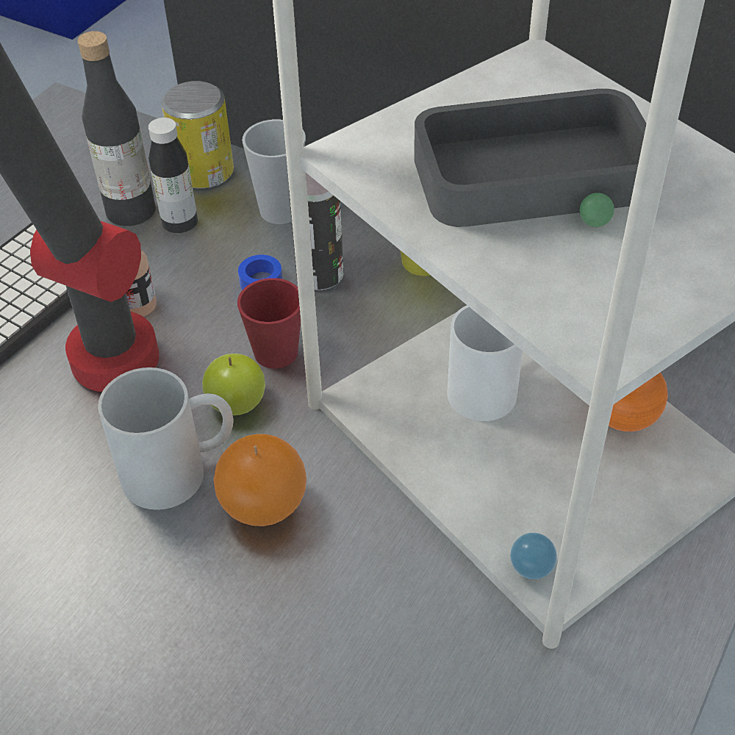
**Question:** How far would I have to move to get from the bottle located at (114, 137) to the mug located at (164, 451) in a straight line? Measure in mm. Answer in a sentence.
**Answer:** The real-world distance between the bottle located at (114, 137) and the mug located at (164, 451) is approximately 418 mm.

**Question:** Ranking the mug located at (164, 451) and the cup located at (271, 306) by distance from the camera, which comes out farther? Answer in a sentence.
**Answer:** Out of the mug located at (164, 451) and the cup located at (271, 306), the one further from the camera is the cup.

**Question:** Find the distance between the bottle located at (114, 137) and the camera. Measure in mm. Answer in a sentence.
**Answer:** In this image, the depth of the bottle located at (114, 137) is roughly 1222 mm.

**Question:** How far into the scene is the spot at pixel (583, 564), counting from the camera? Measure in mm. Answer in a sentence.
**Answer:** The camera is separated from the spot at pixel (583, 564) by 977 mm.

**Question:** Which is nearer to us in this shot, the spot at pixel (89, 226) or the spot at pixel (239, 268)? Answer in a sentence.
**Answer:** In the depth comparison of the spot at pixel (89, 226) and the spot at pixel (239, 268), the closer one is the spot at pixel (89, 226).

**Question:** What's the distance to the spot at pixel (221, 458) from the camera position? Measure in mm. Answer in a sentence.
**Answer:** From where the picture was taken, the spot at pixel (221, 458) is about 1000 mm away.

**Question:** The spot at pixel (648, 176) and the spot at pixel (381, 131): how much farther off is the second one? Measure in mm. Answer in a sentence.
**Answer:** Taking the spot at pixel (648, 176) as the reference, the spot at pixel (381, 131) is farther away by 339 mm.

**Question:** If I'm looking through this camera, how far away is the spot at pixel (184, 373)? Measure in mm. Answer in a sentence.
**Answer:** The spot at pixel (184, 373) lies at roughly 1156 mm from the camera.

